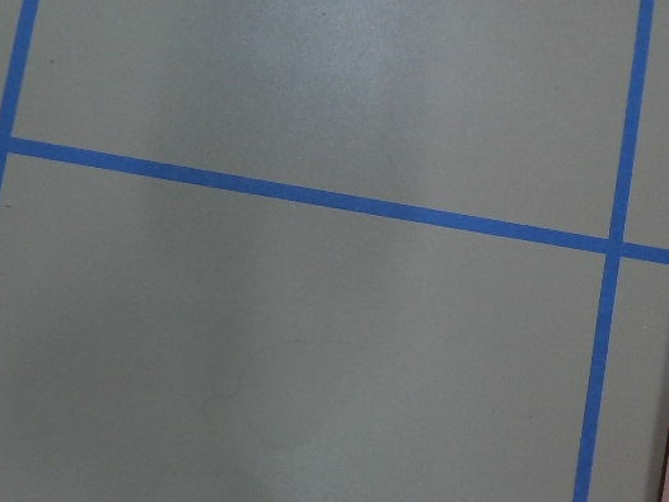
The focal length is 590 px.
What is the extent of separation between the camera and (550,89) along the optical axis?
15.68 inches

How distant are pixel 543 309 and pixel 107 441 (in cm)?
28.8

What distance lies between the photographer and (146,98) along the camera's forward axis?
1.219 feet

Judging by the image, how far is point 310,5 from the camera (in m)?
0.386

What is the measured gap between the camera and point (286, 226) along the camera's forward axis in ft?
1.228

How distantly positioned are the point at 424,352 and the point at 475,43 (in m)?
0.205

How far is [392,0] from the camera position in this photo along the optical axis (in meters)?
0.392

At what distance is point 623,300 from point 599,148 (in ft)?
0.333

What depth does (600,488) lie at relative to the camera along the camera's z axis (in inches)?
15.00

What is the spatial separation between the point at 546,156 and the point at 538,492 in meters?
0.217

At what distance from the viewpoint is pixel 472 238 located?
386 mm

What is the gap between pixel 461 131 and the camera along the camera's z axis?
1.280 feet

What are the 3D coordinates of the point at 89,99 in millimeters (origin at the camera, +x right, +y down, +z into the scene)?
(-155, -96, 368)

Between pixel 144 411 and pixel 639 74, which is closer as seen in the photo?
pixel 144 411

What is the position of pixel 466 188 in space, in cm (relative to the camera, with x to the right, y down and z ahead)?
(8.5, -4.0, 38.8)

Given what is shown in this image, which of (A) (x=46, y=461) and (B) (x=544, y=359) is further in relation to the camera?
(B) (x=544, y=359)

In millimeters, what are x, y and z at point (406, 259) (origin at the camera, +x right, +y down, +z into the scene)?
(46, 6, 380)

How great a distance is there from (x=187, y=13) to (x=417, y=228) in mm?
202

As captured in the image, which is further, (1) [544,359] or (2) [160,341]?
(1) [544,359]

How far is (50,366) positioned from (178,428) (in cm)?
8.8

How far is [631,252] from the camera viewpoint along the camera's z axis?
39.5 cm
